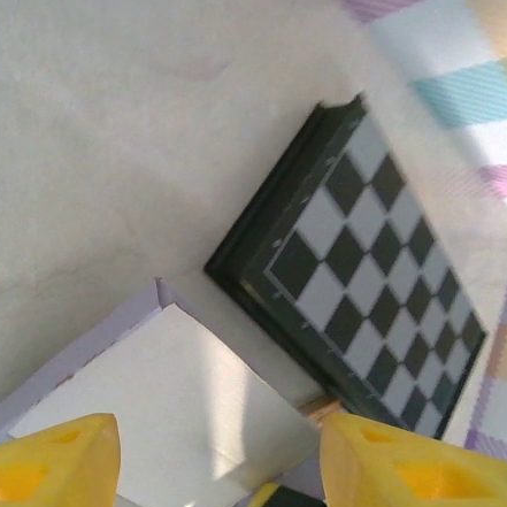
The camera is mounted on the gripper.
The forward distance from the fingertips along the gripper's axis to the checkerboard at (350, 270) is 25.7 cm.
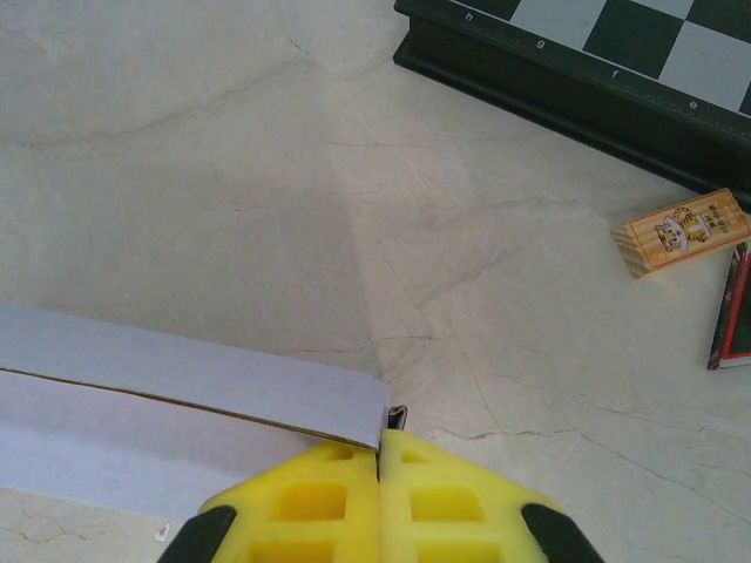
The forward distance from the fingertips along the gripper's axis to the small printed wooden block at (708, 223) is 15.5 cm.
